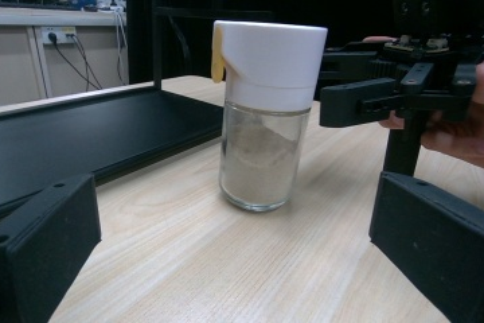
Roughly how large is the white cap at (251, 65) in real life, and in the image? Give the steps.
Physical span ≈ 7.3 cm
Opposite edges: (212, 63), (317, 70)
Span in the image = √((317 − 212)² + (70 − 63)²) = 105 px
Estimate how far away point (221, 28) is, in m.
0.19
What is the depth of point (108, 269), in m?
0.18
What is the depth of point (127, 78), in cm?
173.5
